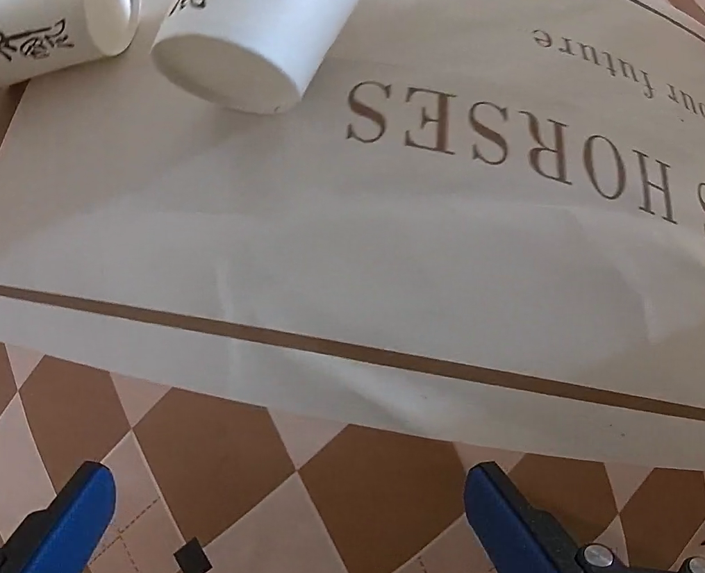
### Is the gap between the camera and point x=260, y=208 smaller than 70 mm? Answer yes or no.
No.

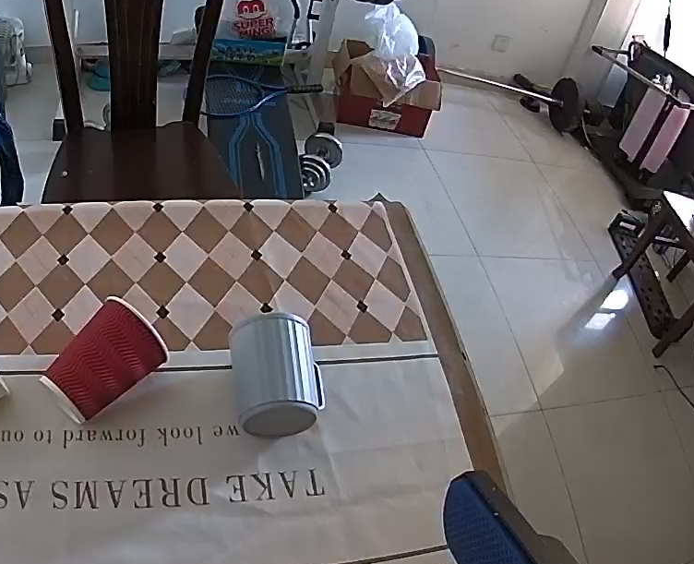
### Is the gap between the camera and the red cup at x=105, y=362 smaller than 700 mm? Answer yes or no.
Yes.

